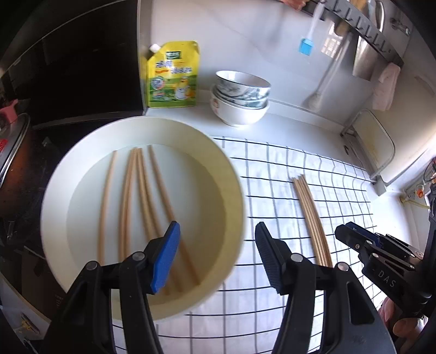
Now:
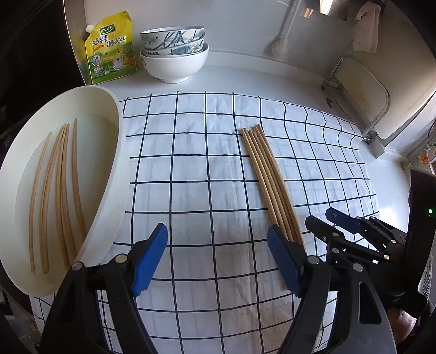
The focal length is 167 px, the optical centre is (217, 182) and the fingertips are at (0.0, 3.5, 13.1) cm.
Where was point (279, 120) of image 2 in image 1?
[316, 171]
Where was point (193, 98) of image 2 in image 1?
[259, 148]
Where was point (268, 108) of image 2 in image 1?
[309, 161]
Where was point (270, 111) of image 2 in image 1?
[310, 163]
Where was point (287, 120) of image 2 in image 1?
[320, 170]
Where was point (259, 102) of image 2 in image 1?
[304, 156]
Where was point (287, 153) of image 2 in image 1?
[321, 197]
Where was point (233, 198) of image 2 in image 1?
[291, 230]
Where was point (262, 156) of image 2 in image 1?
[307, 200]
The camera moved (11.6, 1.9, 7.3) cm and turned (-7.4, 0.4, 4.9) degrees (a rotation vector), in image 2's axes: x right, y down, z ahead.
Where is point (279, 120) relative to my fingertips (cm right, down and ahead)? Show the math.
Same point in image 1: (316, 171)
Lens distortion: too large to triangulate
Estimated depth ≈ 27.0 cm
Right of the camera ≈ 11.1 cm
Down from the camera ≈ -11.1 cm
Offset = (right, down, depth) - fingertips = (11.1, -11.1, 27.0) - (0.0, 3.5, 13.1) = (11.1, -14.6, 13.9) cm
Is that point where the fingertips would close? no
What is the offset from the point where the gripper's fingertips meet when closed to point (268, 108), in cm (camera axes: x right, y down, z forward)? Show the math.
Same point in image 1: (309, 161)
Lens distortion: too large to triangulate
Estimated depth ≈ 26.3 cm
Right of the camera ≈ 8.9 cm
Down from the camera ≈ -13.0 cm
Offset = (right, down, depth) - fingertips = (8.9, -13.0, 26.3) - (0.0, 3.5, 13.1) = (8.9, -16.5, 13.2) cm
Is that point where the fingertips would close? no
